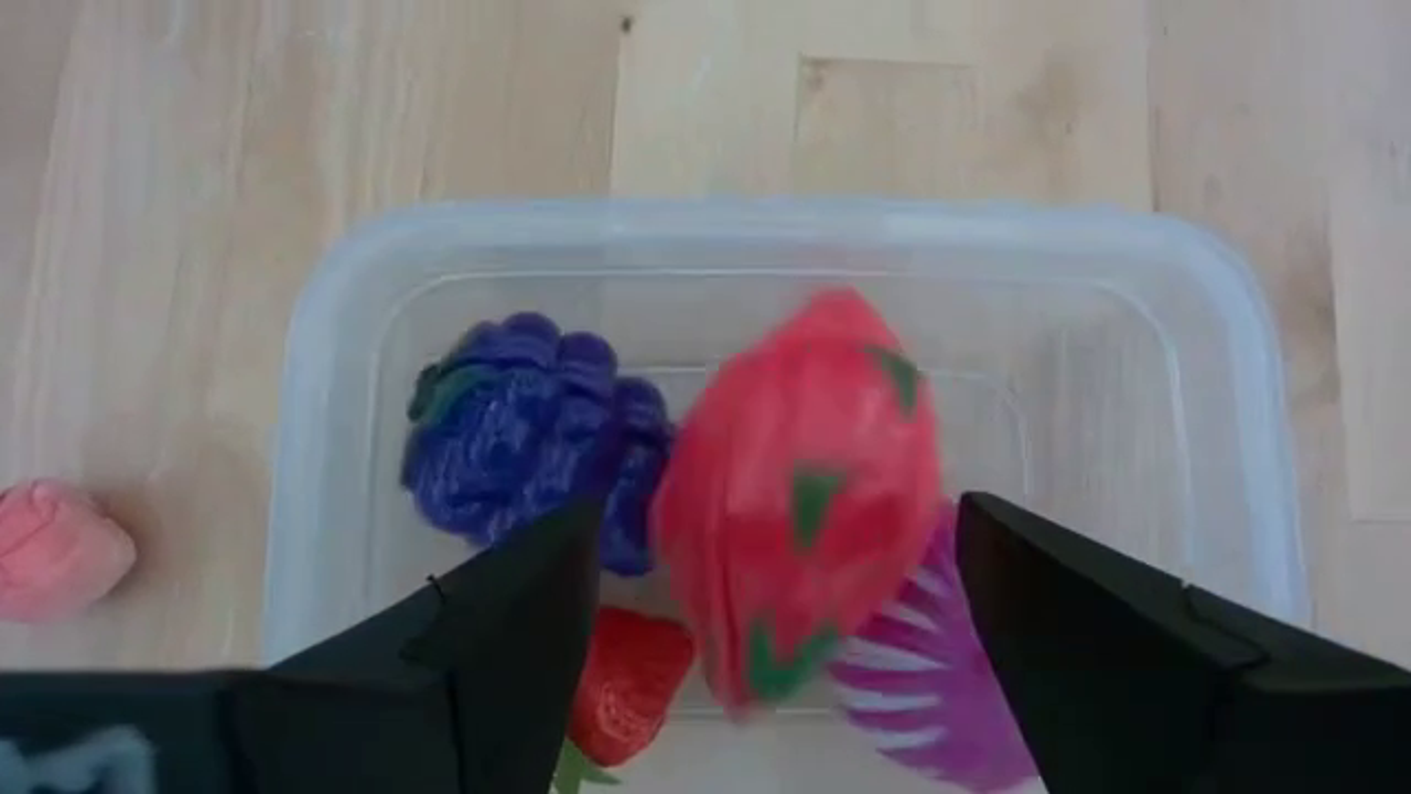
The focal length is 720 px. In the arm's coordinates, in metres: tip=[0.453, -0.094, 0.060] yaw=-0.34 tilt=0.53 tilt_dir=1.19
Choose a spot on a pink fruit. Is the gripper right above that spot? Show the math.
Pink fruit: at (56, 548)
Going straight down, the gripper lands at: (777, 520)
Offset right in the image ≈ -0.144 m
Offset up in the image ≈ -0.005 m
Image right, in the arm's axes = (cos(yaw), sin(yaw)) = (cos(-0.34), sin(-0.34)) = (0.943, -0.333)
Image up, in the arm's axes = (-sin(yaw), cos(yaw)) = (0.333, 0.943)
Move = offset right × image right + offset up × image up = -0.144 × (0.943, -0.333) + (-0.005) × (0.333, 0.943) = (-0.137, 0.043) m
Goal = tip + move = (0.453, -0.094) + (-0.137, 0.043) = (0.316, -0.051) m
Distance to move = √((-0.137)² + 0.043²) = 0.144 m
Lined up (within 0.02 m)? 0.144 ≥ 0.02, so no
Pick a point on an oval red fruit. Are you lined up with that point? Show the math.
Oval red fruit: at (805, 497)
Going straight down, the gripper lands at: (777, 520)
Offset right in the image ≈ 0.004 m
Offset up in the image ≈ 0.004 m
Image right, in the arm's axes = (cos(yaw), sin(yaw)) = (cos(-0.34), sin(-0.34)) = (0.943, -0.333)
Image up, in the arm's axes = (-sin(yaw), cos(yaw)) = (0.333, 0.943)
Move = offset right × image right + offset up × image up = 0.004 × (0.943, -0.333) + 0.004 × (0.333, 0.943) = (0.005, 0.002) m
Goal = tip + move = (0.453, -0.094) + (0.005, 0.002) = (0.458, -0.092) m
Distance to move = √(0.005² + 0.002²) = 0.005 m
Lined up (within 0.02 m)? 0.005 < 0.02, so yes
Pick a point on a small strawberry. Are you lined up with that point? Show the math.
Small strawberry: at (629, 682)
Going straight down, the gripper lands at: (777, 520)
Offset right in the image ≈ -0.024 m
Offset up in the image ≈ -0.030 m
Image right, in the arm's axes = (cos(yaw), sin(yaw)) = (cos(-0.34), sin(-0.34)) = (0.943, -0.333)
Image up, in the arm's axes = (-sin(yaw), cos(yaw)) = (0.333, 0.943)
Move = offset right × image right + offset up × image up = -0.024 × (0.943, -0.333) + (-0.030) × (0.333, 0.943) = (-0.033, -0.020) m
Goal = tip + move = (0.453, -0.094) + (-0.033, -0.020) = (0.420, -0.114) m
Distance to move = √((-0.033)² + (-0.020)²) = 0.039 m
Lined up (within 0.02 m)? 0.039 ≥ 0.02, so no
